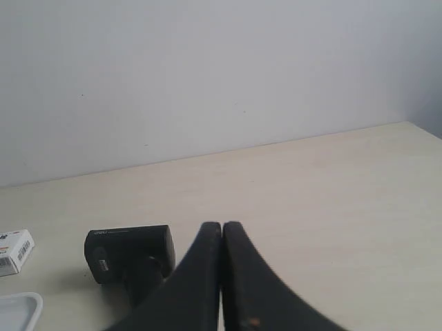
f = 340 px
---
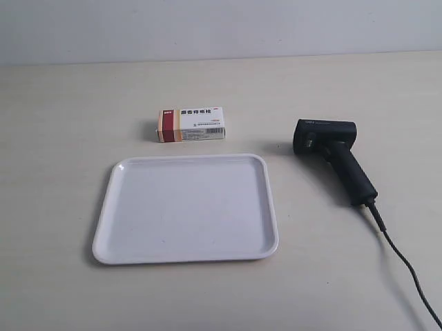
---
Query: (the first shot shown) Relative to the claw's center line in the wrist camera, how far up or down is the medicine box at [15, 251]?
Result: The gripper-frame vertical offset from the gripper line to the medicine box at [15, 251] comes out to 8.3 in down.
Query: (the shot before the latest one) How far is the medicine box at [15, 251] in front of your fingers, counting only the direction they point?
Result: Only counting the approach direction, the medicine box at [15, 251] is forward of the fingertip plane by 11.0 in.
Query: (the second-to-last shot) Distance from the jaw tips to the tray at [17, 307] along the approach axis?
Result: Only counting the approach direction, the tray at [17, 307] is forward of the fingertip plane by 8.3 in.
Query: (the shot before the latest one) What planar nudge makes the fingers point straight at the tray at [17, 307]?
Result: The gripper is lined up with the tray at [17, 307] once it moves 9.2 in left and 9.3 in down.
